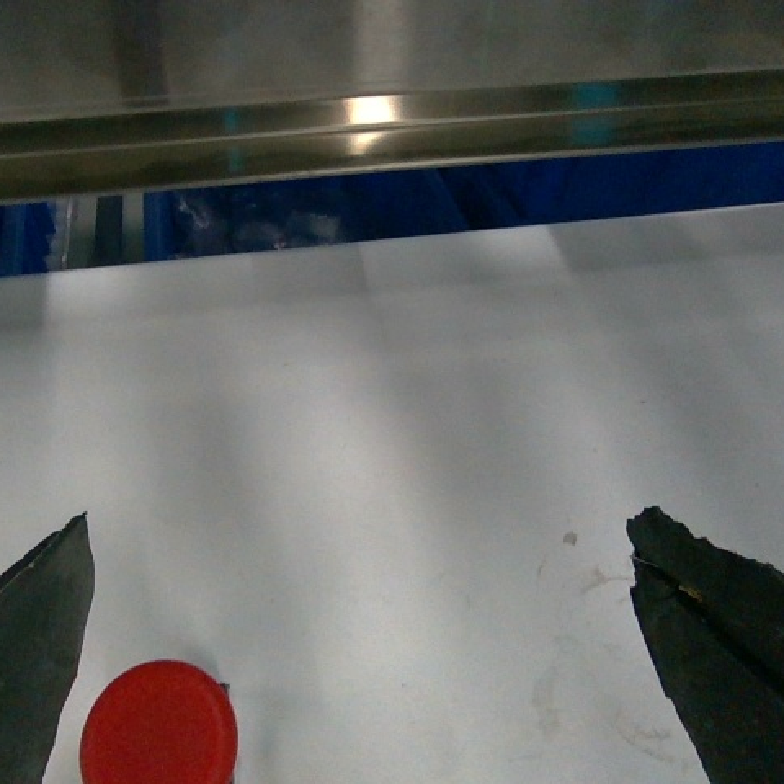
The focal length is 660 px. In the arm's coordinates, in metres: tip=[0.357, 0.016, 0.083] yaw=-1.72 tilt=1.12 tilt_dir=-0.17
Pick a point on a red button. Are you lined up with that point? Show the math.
Red button: pixel (159, 722)
Spot straight below the gripper: (318, 713)
Error right in the picture ≈ -0.041 m
Error up in the picture ≈ -0.013 m
Picture right, in the arm's axes = (cos(yaw), sin(yaw)) = (cos(-1.72), sin(-1.72)) = (-0.149, -0.989)
Picture up, in the arm's axes = (-sin(yaw), cos(yaw)) = (0.989, -0.149)
Move = error right × picture right + error up × picture up = -0.041 × (-0.149, -0.989) + (-0.013) × (0.989, -0.149) = (-0.007, 0.042) m
Target = tip + move = (0.357, 0.016) + (-0.007, 0.042) = (0.350, 0.058) m
Distance to move = √((-0.007)² + 0.042²) = 0.043 m
Lined up (within 0.02 m)? 0.043 ≥ 0.02, so no
